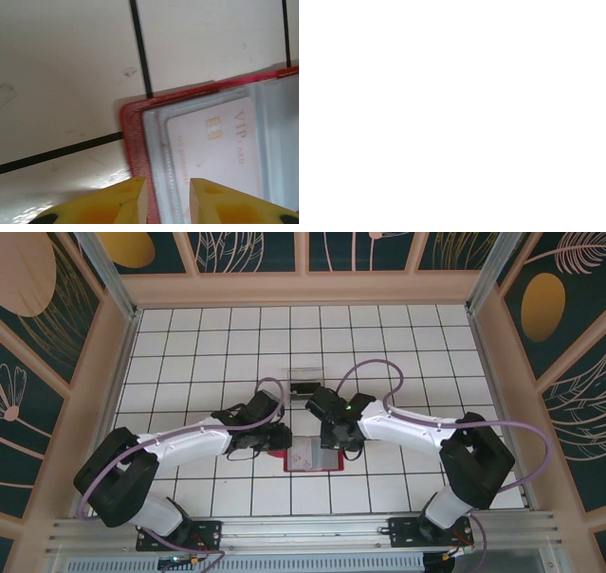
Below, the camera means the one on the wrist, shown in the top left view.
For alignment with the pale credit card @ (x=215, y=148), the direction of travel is right.
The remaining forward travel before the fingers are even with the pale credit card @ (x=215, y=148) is 4.0 cm.
